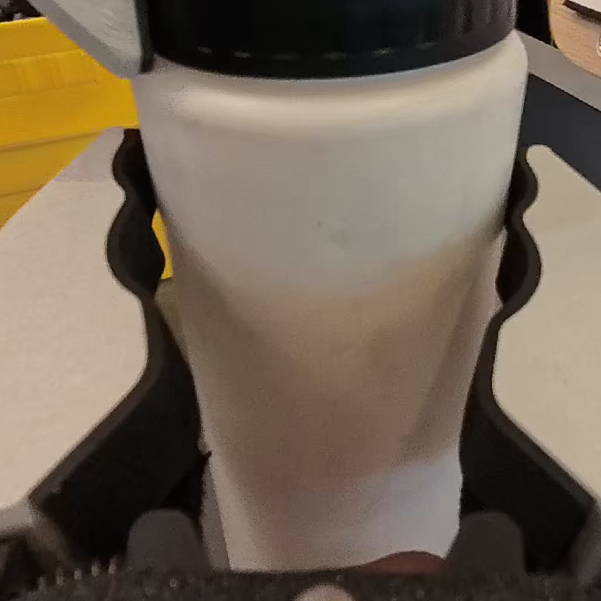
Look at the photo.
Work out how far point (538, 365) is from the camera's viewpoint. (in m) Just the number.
0.077
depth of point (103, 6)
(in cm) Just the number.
8.4
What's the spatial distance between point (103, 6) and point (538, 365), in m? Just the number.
0.076
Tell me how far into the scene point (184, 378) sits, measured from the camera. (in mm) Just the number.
85
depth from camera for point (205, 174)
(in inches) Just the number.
3.7
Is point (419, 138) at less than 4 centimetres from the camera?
no
